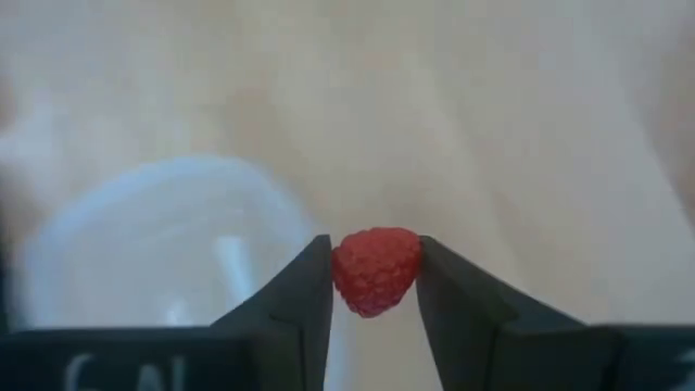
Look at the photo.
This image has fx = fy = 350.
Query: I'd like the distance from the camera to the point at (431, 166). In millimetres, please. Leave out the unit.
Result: 213
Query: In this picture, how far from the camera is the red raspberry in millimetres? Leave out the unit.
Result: 93
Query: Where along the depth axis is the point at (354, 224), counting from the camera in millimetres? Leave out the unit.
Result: 220
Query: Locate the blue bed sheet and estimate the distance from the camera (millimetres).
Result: Not found.
